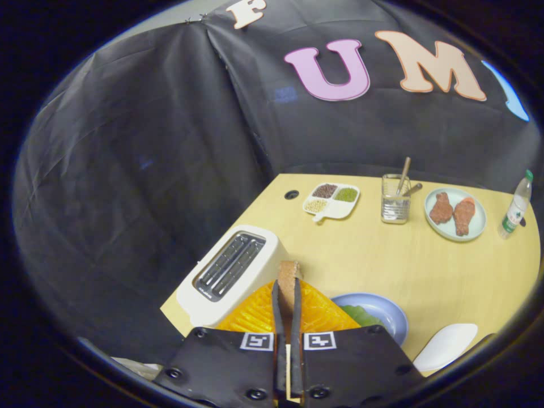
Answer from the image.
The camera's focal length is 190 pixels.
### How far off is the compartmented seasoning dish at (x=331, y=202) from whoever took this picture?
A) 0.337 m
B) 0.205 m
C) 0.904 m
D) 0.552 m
D

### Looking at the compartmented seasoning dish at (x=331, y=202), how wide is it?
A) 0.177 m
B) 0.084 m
A

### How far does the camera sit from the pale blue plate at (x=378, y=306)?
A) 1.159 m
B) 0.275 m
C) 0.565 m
B

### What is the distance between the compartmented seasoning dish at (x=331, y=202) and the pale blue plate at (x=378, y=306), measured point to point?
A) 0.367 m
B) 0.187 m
A

